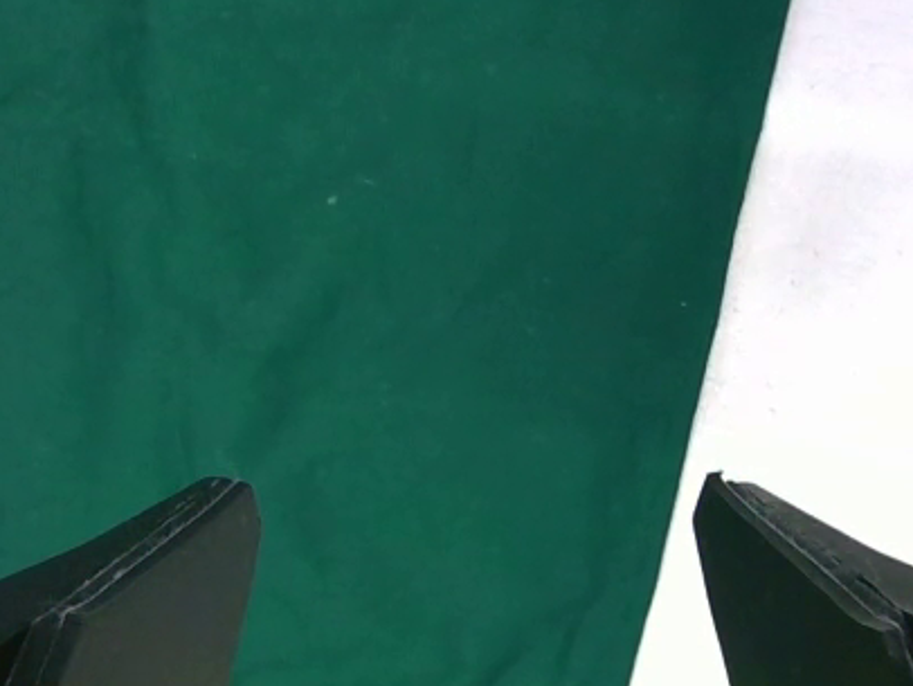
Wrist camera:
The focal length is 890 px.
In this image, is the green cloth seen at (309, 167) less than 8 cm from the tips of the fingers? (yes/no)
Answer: no
